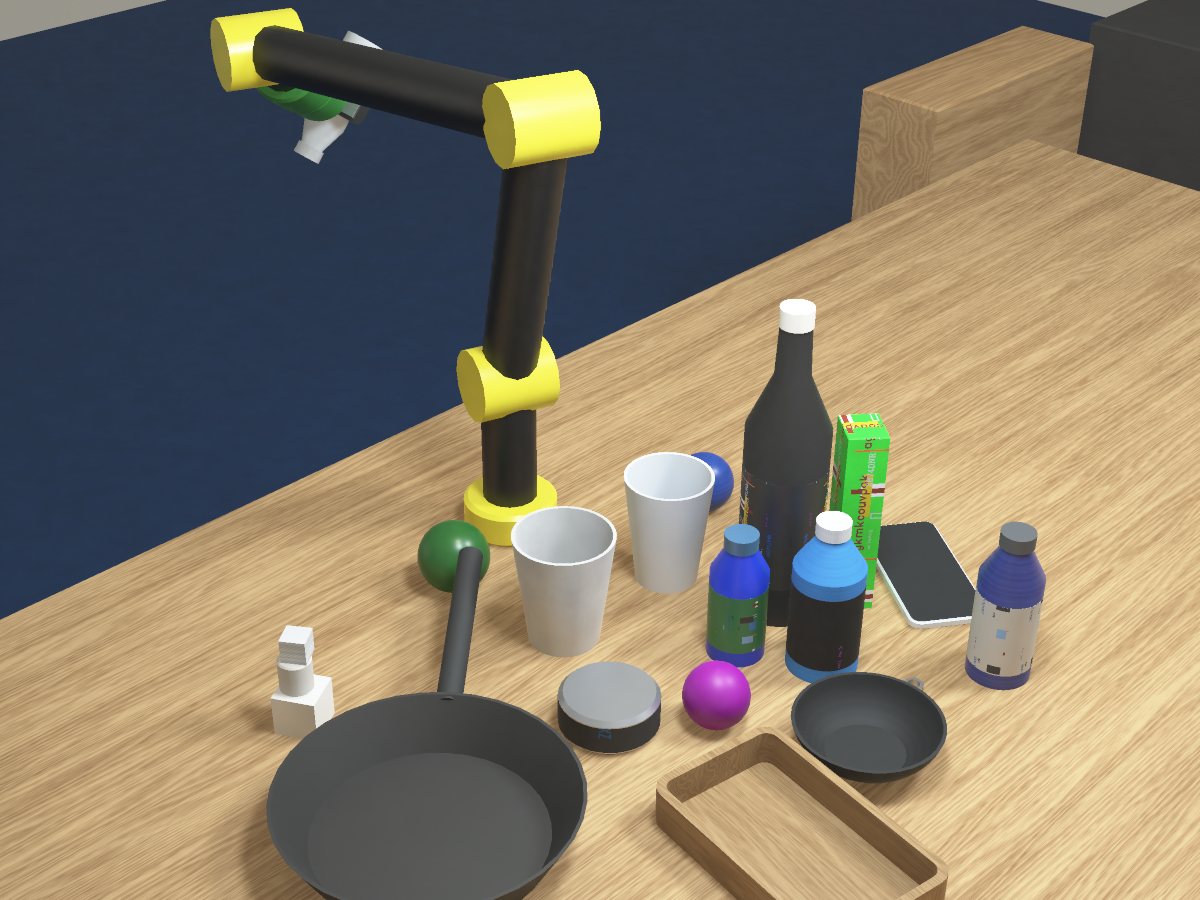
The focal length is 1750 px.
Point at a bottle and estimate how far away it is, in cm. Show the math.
Location: (1006, 611)
Endpoints: (974, 600), (1040, 610)
Apparent span = √((1040 − 974)² + (610 − 600)²) = 67 px
Physical span ≈ 5.4 cm
Distance from the camera = focal length × physical span ÷ apparent span = 1750 × 5.4 ÷ 67 = 141.0 cm
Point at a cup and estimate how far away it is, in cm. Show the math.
Location: (563, 589)
Endpoints: (564, 506), (564, 656)
Apparent span = 656 − 506 = 150 px
Physical span ≈ 13.1 cm
Distance from the camera = focal length × physical span ÷ apparent span = 1750 × 13.1 ÷ 150 = 152.8 cm
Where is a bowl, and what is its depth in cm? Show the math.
Location: (868, 726)
Endpoints: (793, 727), (946, 727)
Apparent span = 946 − 793 = 153 px
Physical span ≈ 12.2 cm
Distance from the camera = focal length × physical span ÷ apparent span = 1750 × 12.2 ÷ 153 = 139.5 cm
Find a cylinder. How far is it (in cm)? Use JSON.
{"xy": [295, 678], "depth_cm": 140.8}
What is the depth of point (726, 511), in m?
1.727
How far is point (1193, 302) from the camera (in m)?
2.130
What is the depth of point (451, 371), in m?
3.810
